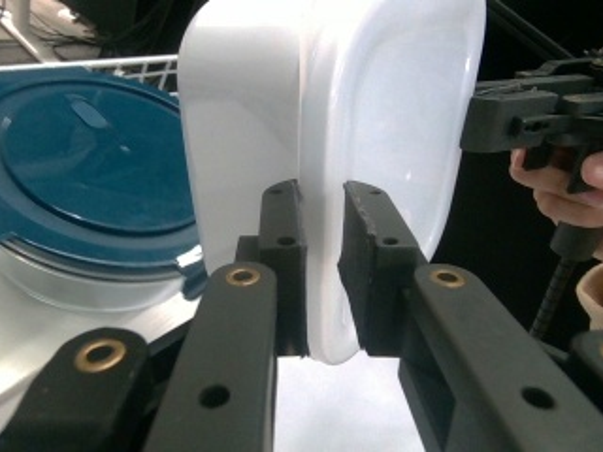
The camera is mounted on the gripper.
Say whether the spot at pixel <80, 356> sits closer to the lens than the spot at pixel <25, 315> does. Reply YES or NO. YES
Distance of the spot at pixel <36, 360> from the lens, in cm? The spot at pixel <36, 360> sits about 20.0 cm away.
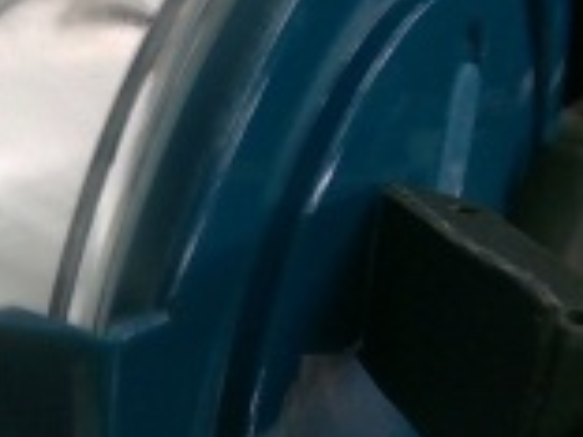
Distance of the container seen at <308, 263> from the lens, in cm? The container seen at <308, 263> sits about 9.9 cm away.
